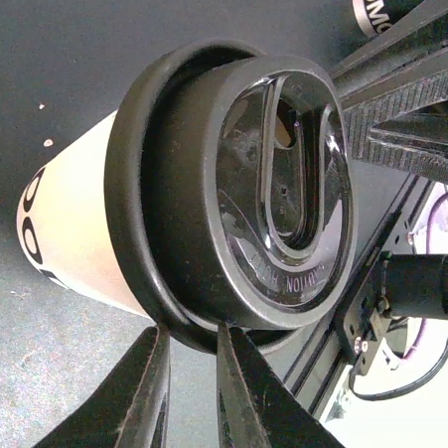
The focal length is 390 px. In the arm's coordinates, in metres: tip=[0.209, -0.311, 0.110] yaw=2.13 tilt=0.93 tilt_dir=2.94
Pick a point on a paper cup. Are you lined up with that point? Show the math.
Paper cup: at (63, 226)
Spot straight below the gripper: (193, 346)
Error right in the picture ≈ -0.018 m
Error up in the picture ≈ 0.032 m
Picture right, in the arm's axes = (cos(yaw), sin(yaw)) = (cos(2.13), sin(2.13)) = (-0.531, 0.848)
Picture up, in the arm's axes = (-sin(yaw), cos(yaw)) = (-0.848, -0.531)
Move = error right × picture right + error up × picture up = -0.018 × (-0.531, 0.848) + 0.032 × (-0.848, -0.531) = (-0.018, -0.032) m
New position = tip + move = (0.209, -0.311) + (-0.018, -0.032) = (0.191, -0.343) m
Distance to move = √((-0.018)² + (-0.032)²) = 0.037 m
Lined up (within 0.02 m)? 0.037 ≥ 0.02, so no
